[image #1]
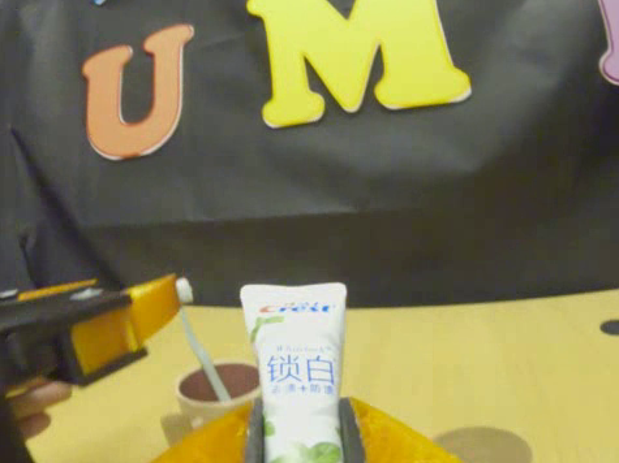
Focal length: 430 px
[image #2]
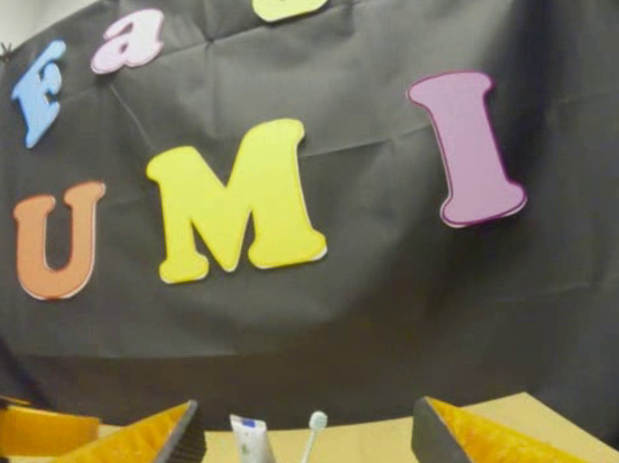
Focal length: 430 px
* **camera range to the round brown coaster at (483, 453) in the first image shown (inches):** 10.8
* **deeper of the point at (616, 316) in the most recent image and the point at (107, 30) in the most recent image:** point at (107, 30) in the most recent image
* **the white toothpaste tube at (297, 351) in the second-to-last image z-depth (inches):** 5.5
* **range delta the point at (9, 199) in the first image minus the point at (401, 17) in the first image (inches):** 20.1
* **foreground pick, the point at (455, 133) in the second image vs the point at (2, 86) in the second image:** point at (455, 133) in the second image
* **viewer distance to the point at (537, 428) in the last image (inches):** 18.2
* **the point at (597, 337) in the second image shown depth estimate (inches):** 21.3
